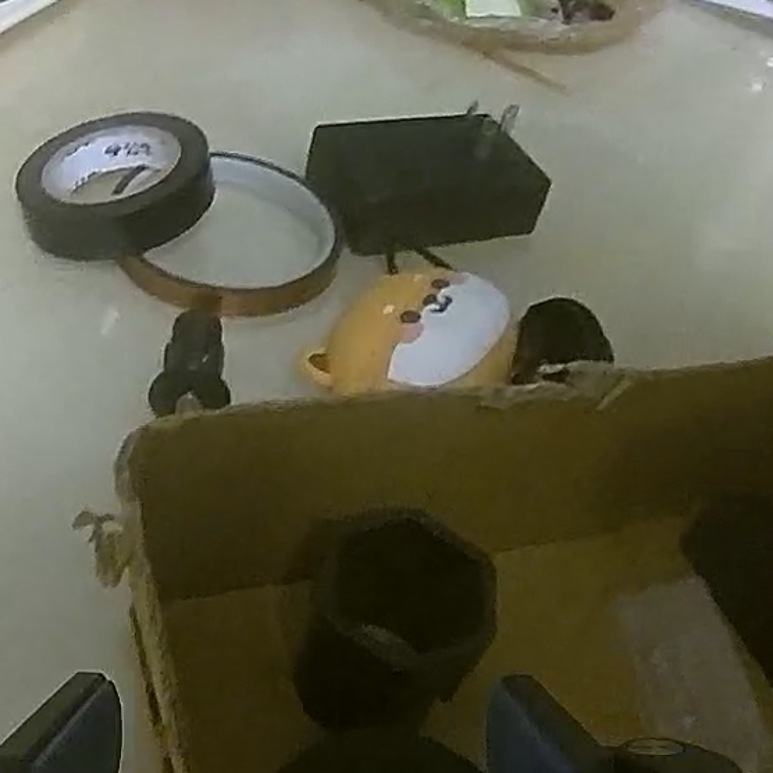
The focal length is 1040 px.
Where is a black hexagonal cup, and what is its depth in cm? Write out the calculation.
Pixel: (410, 661)
Edge pixels: (312, 606), (488, 645)
Apparent size = √((488 - 312)² + (645 - 606)²) = 180 px
Physical size ≈ 4.1 cm
Depth = focal length · physical size / apparent size = 1040 · 4.1 / 180 = 23.7 cm
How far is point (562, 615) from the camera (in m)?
0.291
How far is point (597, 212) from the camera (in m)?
0.444
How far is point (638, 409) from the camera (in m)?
0.269
